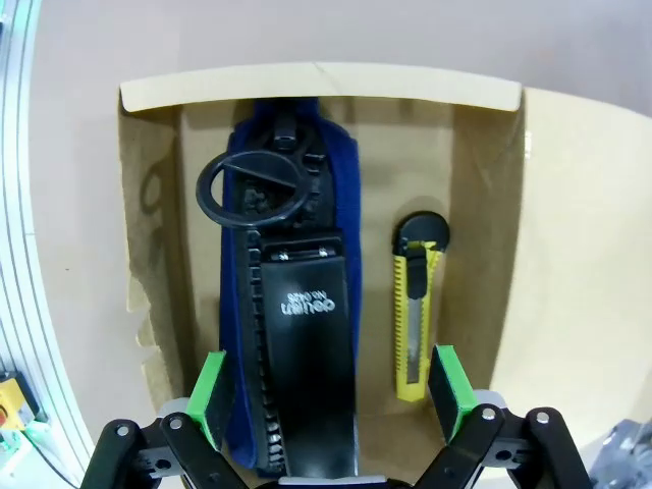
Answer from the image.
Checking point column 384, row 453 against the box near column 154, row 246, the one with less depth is the box near column 154, row 246.
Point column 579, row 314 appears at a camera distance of 0.17 metres.
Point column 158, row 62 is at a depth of 0.20 metres.
